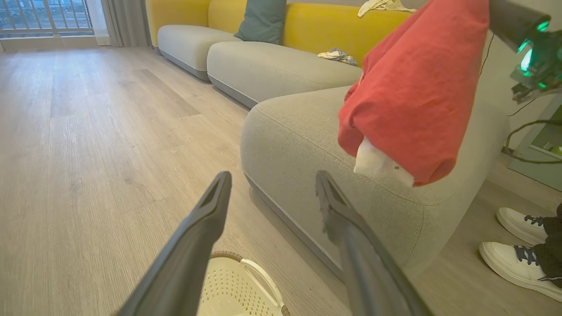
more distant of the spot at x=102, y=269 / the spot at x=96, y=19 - The spot at x=96, y=19.
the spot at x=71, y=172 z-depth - 78 centimeters.
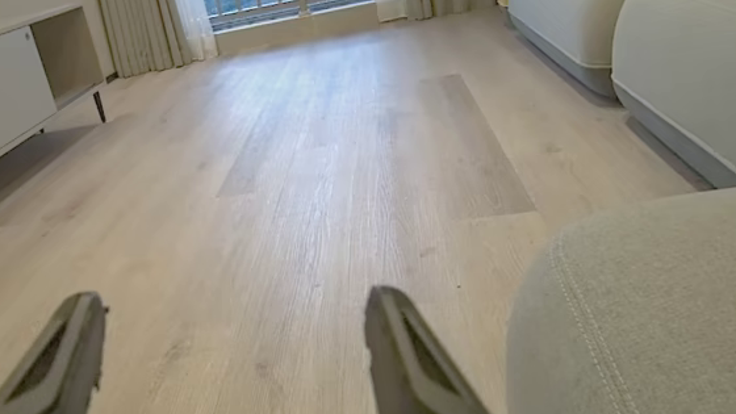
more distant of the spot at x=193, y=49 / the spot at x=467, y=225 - The spot at x=193, y=49.
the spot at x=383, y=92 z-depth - 234 centimeters.
